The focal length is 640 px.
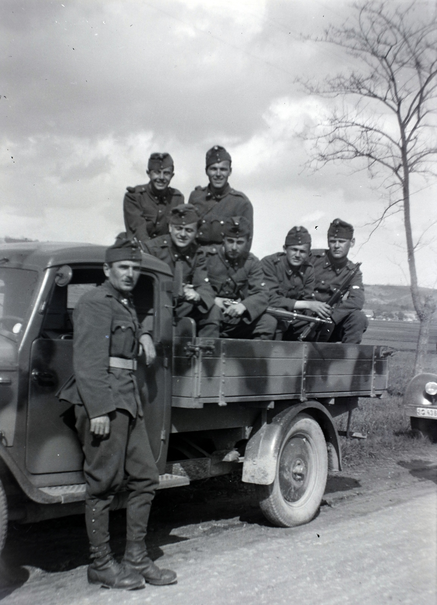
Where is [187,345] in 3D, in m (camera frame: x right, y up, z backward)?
(-0.21, -0.30, -4.36)

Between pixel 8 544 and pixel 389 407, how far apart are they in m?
8.26

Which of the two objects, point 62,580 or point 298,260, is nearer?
point 62,580

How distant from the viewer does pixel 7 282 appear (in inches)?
155

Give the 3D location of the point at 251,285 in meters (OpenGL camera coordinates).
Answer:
(0.28, 0.15, -5.52)

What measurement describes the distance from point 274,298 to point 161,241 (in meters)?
1.44

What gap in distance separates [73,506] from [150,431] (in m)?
0.69

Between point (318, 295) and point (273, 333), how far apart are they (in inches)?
56.2

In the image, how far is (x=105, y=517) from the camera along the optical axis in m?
3.72

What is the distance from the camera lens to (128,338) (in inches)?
151

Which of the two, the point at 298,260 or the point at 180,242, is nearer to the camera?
the point at 180,242

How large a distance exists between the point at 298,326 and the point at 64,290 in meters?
2.81

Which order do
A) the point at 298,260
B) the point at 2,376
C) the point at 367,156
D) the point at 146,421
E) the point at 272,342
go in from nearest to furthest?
the point at 2,376, the point at 146,421, the point at 272,342, the point at 298,260, the point at 367,156

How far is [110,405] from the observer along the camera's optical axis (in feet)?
11.9

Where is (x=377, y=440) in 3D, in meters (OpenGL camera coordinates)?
(2.21, -1.93, -8.87)

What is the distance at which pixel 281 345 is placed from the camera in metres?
5.05

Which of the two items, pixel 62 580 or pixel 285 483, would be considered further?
pixel 285 483

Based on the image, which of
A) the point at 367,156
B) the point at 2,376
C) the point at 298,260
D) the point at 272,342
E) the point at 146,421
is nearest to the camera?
the point at 2,376

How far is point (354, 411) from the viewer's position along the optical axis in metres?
10.8

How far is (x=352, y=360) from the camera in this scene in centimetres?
591

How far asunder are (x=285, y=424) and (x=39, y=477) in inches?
86.6

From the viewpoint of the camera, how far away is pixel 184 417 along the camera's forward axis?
4.63m

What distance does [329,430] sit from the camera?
588 cm
